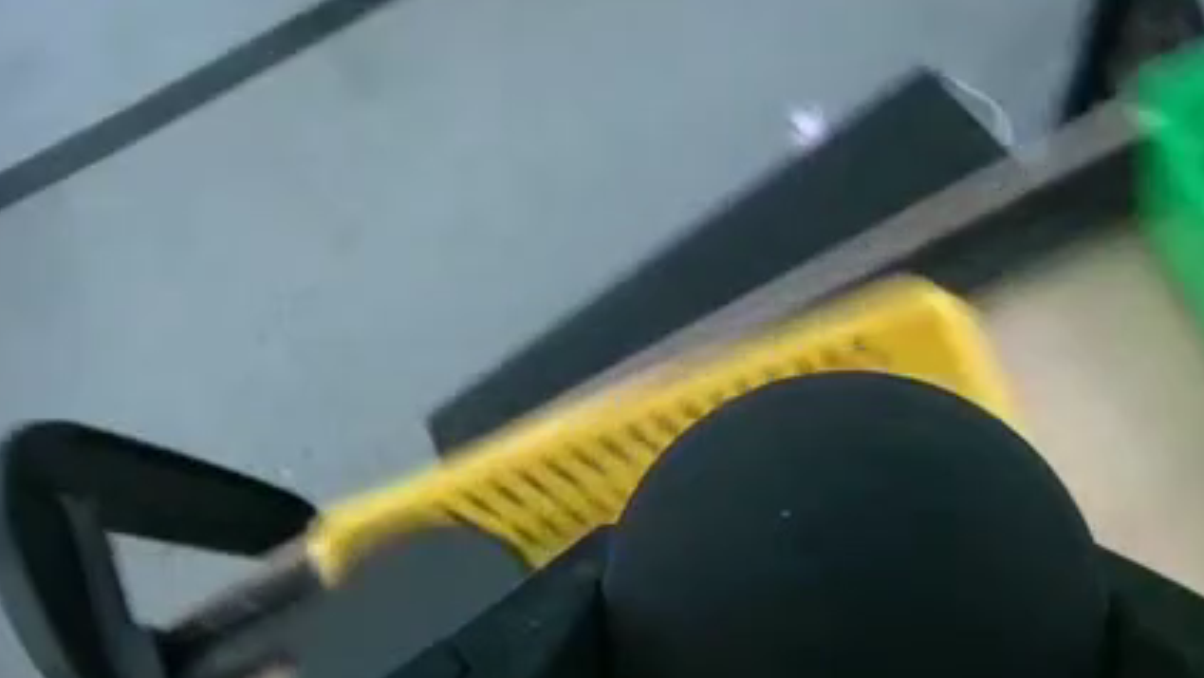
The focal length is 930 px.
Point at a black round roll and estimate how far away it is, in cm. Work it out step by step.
Position in the image: (858, 599)
Edges: (607, 632), (1105, 632)
Apparent size = 1105 - 607 = 498 px
Actual size ≈ 4.4 cm
Depth = focal length × actual size / apparent size = 930 × 4.4 / 498 = 8.2 cm
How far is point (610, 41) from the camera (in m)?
1.193
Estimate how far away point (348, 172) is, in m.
1.214
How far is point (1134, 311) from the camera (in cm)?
24.3
